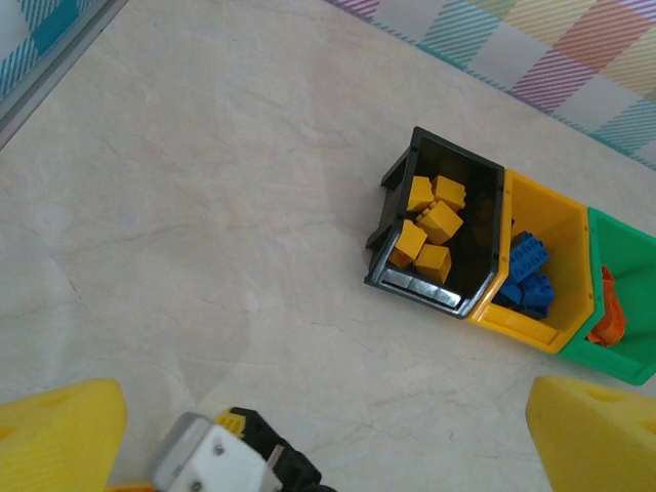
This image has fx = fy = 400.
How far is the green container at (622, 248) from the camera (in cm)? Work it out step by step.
Real size ≈ 18.2 cm
Edge pixels: (605, 372), (634, 229)
Apparent size = sqrt((634 - 605)^2 + (372 - 229)^2) = 146 px
Distance from the camera = focal length * real size / apparent size = 400 * 18.2 / 146 = 49.9 cm
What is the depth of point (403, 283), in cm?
41.6
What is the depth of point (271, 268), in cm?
42.0
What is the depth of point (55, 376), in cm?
32.7
